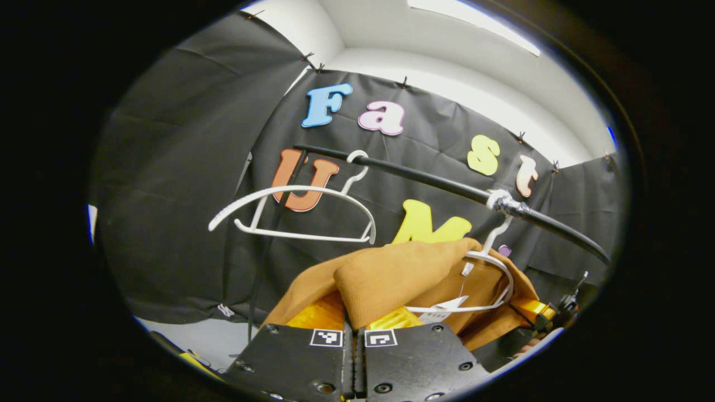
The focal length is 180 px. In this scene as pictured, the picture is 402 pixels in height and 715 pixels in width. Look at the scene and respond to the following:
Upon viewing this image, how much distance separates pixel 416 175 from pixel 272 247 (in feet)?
2.562

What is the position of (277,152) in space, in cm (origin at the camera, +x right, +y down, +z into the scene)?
(-39.4, -29.6, 79.0)

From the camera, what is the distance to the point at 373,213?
0.723 metres

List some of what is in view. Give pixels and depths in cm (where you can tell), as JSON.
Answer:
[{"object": "empty white hanger", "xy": [296, 215]}, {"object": "brown garment", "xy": [402, 273]}, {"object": "black rail", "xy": [447, 187], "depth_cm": 20.3}]

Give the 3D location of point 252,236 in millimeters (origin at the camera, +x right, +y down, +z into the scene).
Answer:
(-548, 185, 804)

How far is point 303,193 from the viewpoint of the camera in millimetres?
761

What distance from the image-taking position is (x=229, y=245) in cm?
82.6

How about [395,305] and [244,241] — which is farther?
[244,241]

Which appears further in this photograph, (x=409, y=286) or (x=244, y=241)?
(x=244, y=241)

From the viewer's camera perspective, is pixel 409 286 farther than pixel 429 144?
No

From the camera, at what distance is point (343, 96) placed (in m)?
0.757

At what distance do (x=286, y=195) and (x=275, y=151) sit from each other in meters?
0.536

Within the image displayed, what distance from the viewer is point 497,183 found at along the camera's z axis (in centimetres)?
66.1

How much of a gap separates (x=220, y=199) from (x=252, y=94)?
63.5cm

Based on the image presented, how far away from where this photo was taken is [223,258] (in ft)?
2.574

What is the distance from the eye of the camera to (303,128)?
788 mm

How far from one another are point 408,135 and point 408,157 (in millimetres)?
120

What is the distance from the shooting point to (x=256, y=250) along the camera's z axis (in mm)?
812
